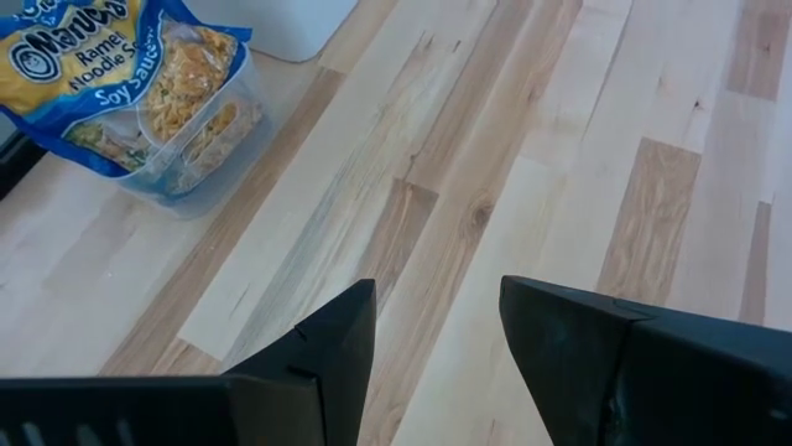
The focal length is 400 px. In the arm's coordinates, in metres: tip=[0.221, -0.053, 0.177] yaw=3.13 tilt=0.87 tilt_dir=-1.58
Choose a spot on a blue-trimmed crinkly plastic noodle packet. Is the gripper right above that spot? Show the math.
Blue-trimmed crinkly plastic noodle packet: pixel (119, 69)
Spot straight below the gripper: (415, 389)
Gap right in the image ~ -0.181 m
Gap up in the image ~ 0.163 m
Image right, in the arm's axes = (cos(yaw), sin(yaw)) = (cos(3.13), sin(3.13)) = (-1.000, 0.012)
Image up, in the arm's axes = (-sin(yaw), cos(yaw)) = (-0.012, -1.000)
Move = gap right * image right + gap up * image up = -0.181 * (-1.000, 0.012) + 0.163 * (-0.012, -1.000) = (0.179, -0.165) m
Target = tip + move = (0.221, -0.053) + (0.179, -0.165) = (0.400, -0.218) m
Distance to move = sqrt(0.179**2 + (-0.165)**2) = 0.243 m
Lined up (within 0.02 m)? 0.243 >= 0.02, so no
